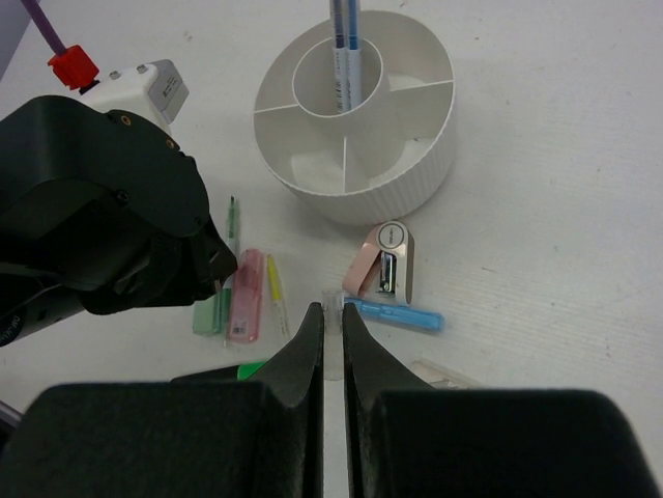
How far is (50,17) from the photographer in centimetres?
57.9

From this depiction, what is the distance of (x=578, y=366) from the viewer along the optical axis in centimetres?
28.5

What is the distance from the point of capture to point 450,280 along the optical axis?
0.326 m

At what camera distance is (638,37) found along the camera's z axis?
0.329 meters

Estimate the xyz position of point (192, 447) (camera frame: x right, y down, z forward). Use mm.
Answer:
(-11, 15, 31)

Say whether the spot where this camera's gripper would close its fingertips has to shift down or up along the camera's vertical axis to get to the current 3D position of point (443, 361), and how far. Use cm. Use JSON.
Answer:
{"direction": "down", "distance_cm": 6.4}

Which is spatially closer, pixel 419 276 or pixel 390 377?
pixel 390 377

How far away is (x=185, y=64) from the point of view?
0.475 metres

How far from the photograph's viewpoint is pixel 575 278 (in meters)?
0.300

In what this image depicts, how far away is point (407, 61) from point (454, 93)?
2.52 inches

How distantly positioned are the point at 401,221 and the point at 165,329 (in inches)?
9.74

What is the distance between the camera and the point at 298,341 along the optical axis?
0.345 ft

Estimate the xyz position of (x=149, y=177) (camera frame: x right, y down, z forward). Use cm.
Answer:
(-7.0, -2.9, 15.0)

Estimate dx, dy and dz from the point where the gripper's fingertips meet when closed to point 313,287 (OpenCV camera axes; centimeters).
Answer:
(-2.2, 1.1, 20.9)

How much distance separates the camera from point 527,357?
0.296 metres

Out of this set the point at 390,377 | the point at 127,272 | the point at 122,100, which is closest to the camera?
the point at 390,377

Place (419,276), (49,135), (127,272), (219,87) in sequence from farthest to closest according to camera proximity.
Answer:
1. (219,87)
2. (419,276)
3. (127,272)
4. (49,135)

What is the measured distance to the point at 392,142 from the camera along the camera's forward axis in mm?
307

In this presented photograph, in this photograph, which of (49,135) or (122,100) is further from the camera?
(122,100)

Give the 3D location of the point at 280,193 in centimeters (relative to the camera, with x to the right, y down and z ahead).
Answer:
(-5.7, -6.0, 39.3)

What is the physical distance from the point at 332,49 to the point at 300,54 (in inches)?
2.01

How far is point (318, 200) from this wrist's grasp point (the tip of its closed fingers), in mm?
148

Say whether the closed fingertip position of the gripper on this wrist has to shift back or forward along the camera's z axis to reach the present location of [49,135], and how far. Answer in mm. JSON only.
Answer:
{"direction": "back", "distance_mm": 24}

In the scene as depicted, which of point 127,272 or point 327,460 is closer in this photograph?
point 127,272

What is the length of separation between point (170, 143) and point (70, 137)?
42mm

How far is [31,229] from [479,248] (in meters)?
0.287

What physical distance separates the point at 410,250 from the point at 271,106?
0.156 metres
